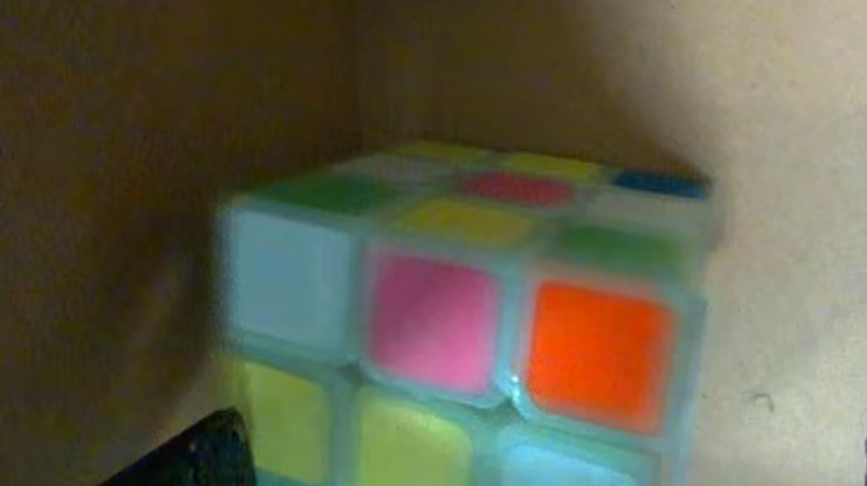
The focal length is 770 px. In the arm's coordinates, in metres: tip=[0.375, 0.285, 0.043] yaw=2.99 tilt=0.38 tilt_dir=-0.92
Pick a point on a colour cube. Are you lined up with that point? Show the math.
Colour cube: pixel (466, 305)
Where the gripper would land: (540, 451)
Error right in the picture ≈ -0.009 m
Error up in the picture ≈ 0.018 m
Picture right, in the arm's axes = (cos(yaw), sin(yaw)) = (cos(2.99), sin(2.99)) = (-0.989, 0.151)
Picture up, in the arm's axes = (-sin(yaw), cos(yaw)) = (-0.151, -0.989)
Move = error right * picture right + error up * picture up = -0.009 * (-0.989, 0.151) + 0.018 * (-0.151, -0.989) = (0.006, -0.019) m
New position = tip + move = (0.375, 0.285) + (0.006, -0.019) = (0.381, 0.266) m
Distance to move = sqrt(0.006^2 + (-0.019)^2) = 0.01992 m
Lined up (within 0.02 m)? 0.01992 < 0.02, so yes
